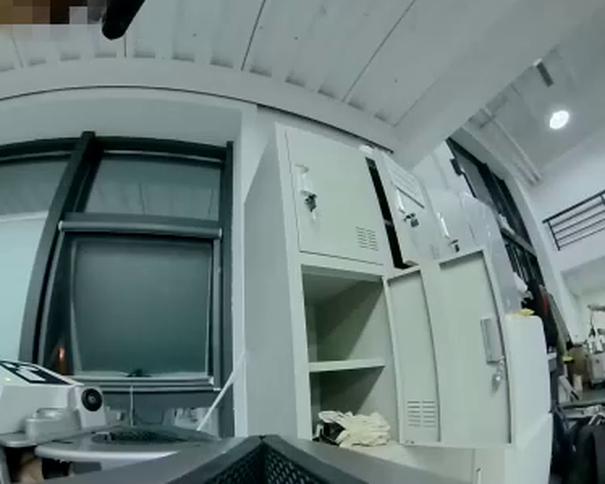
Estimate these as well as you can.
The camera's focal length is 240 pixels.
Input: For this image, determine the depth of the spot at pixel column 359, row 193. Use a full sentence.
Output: The spot at pixel column 359, row 193 sits 73.5 cm from the camera.
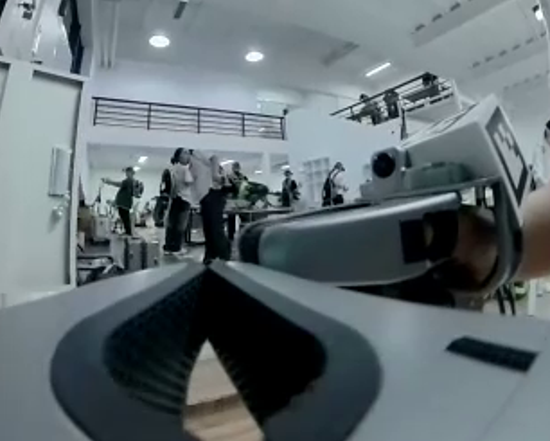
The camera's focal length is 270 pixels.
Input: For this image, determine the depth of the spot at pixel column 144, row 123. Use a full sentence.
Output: The spot at pixel column 144, row 123 sits 355.9 cm from the camera.
